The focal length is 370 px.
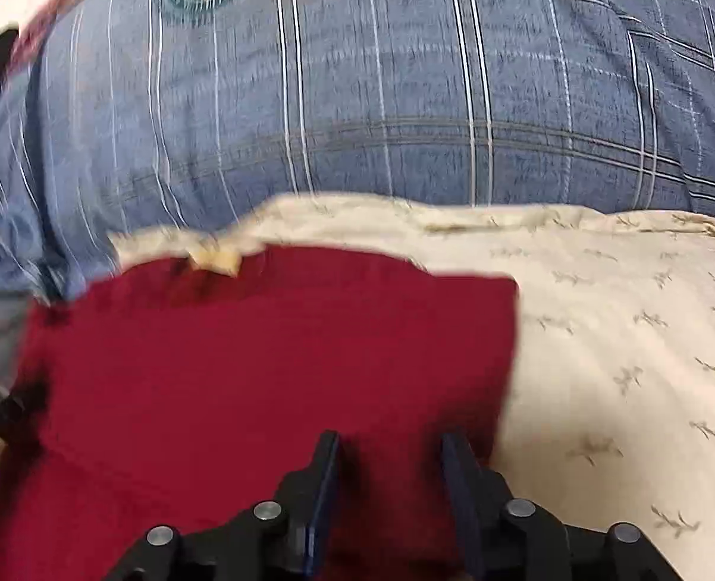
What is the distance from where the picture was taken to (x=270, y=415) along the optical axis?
0.147 meters

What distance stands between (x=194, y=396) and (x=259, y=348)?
0.042 meters

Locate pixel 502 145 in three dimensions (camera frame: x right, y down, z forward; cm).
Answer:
(12.0, -12.8, 27.8)

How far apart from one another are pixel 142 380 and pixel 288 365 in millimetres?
94

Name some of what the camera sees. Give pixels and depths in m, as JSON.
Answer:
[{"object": "cream cloth", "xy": [677, 354], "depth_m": 0.142}]

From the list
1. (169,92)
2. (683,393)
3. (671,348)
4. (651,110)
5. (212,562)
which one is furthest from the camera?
(169,92)

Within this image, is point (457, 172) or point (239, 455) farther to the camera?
point (457, 172)

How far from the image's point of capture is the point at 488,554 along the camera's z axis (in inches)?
2.34

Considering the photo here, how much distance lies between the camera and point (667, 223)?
0.819 feet

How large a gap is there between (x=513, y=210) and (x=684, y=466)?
0.783ft

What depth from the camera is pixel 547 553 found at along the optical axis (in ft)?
0.171

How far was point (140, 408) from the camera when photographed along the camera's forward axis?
163mm

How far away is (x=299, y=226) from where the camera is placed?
315mm

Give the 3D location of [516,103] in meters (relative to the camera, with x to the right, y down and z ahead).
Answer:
(0.129, -0.164, 0.260)

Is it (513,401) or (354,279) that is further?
(354,279)

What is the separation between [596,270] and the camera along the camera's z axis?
20.8 centimetres

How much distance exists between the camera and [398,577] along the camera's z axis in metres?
0.091

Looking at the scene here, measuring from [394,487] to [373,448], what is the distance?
0.018 m
